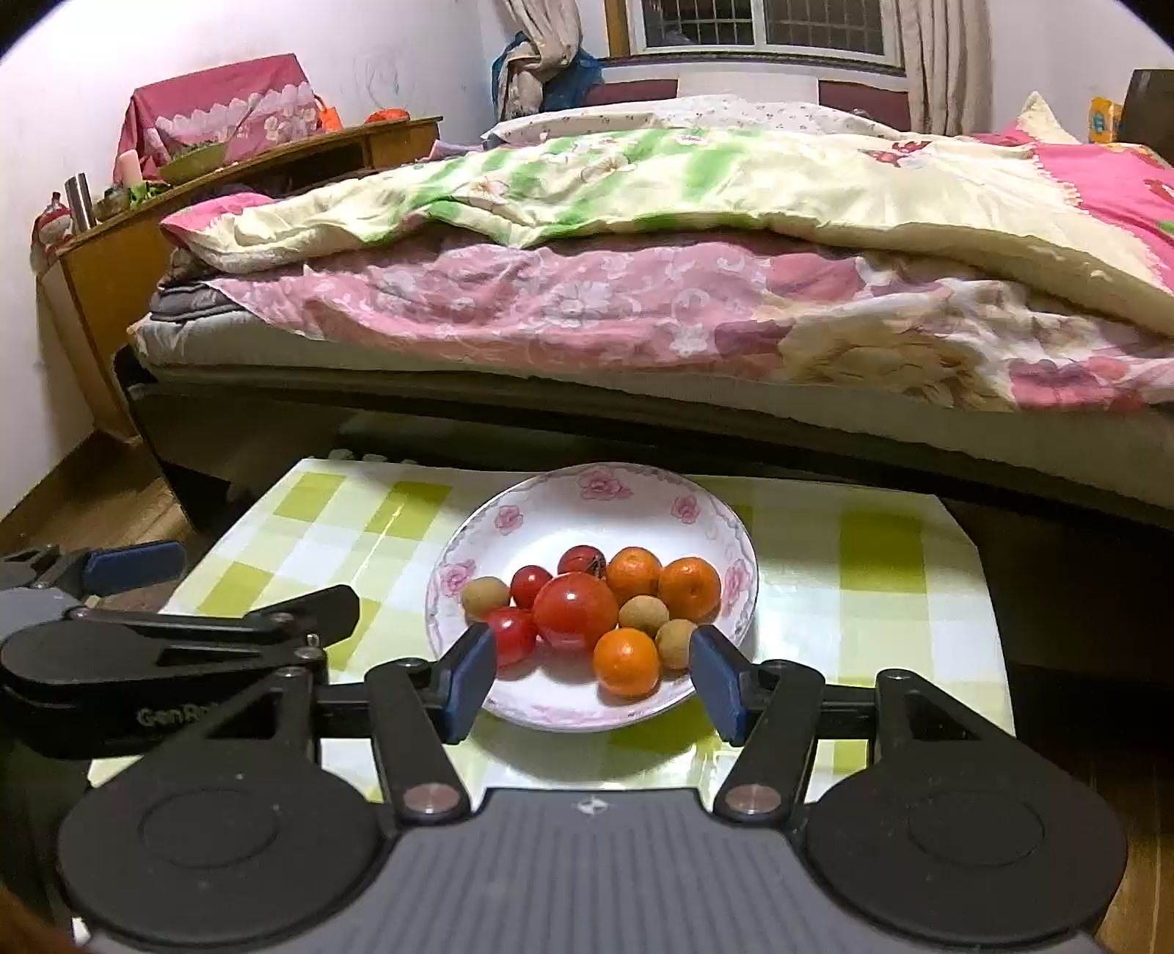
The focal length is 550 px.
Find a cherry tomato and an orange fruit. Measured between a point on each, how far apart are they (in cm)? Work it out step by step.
Cherry tomato: at (577, 607), depth ≈ 26.1 cm
Orange fruit: at (625, 657), depth ≈ 24.2 cm
Gap in the image plane ≈ 3.0 cm
Depth gap = 26.1 - 24.2 = 1.9 cm
Total distance = √(gap in the image plane² + depth gap²) = √(3.0² + 1.9²) = 3.6 cm
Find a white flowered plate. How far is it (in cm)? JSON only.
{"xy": [613, 508], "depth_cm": 34.1}
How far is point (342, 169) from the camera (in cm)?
126.8
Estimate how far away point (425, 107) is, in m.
1.954
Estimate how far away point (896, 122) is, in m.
1.592
